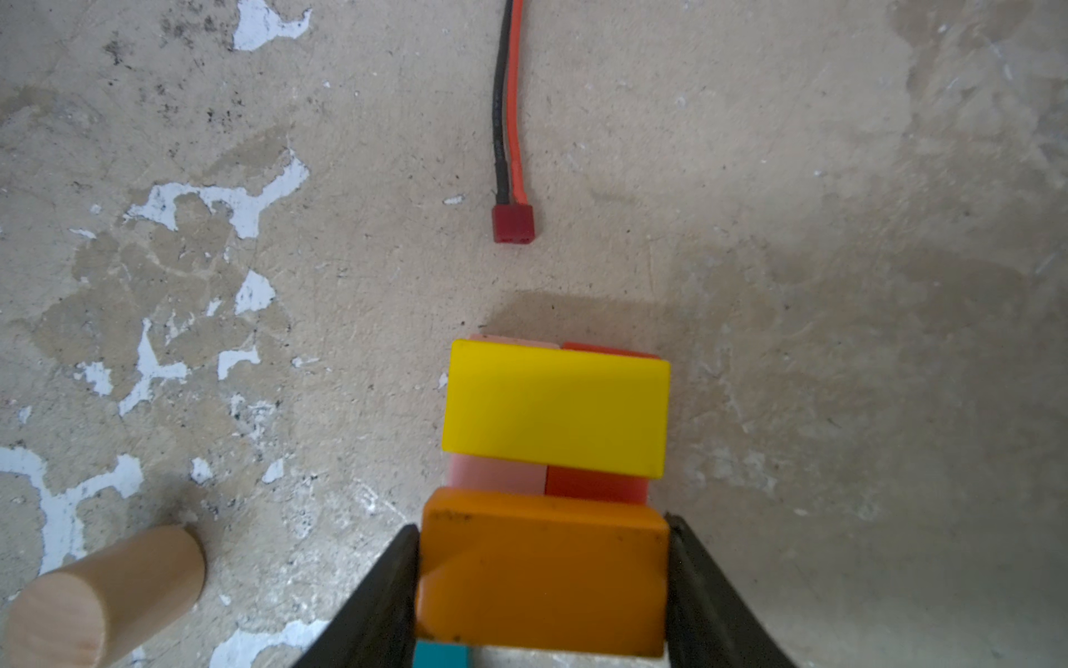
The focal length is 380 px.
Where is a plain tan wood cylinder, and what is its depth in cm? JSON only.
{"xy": [102, 604], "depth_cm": 10.0}
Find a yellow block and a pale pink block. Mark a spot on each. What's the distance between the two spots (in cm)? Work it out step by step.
Yellow block: pixel (573, 409), depth ≈ 9.8 cm
Pale pink block: pixel (484, 474), depth ≈ 9.9 cm
Gap across the image ≈ 2.8 cm
Depth gap = 9.9 − 9.8 = 0.1 cm
Straight-line distance = √(gap across the image² + depth gap²) = √(2.8² + 0.1²) = 2.8 cm
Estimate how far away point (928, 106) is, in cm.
13.0
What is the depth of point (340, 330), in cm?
13.2
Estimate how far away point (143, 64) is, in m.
0.145
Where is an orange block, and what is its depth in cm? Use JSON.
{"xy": [539, 571], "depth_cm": 8.3}
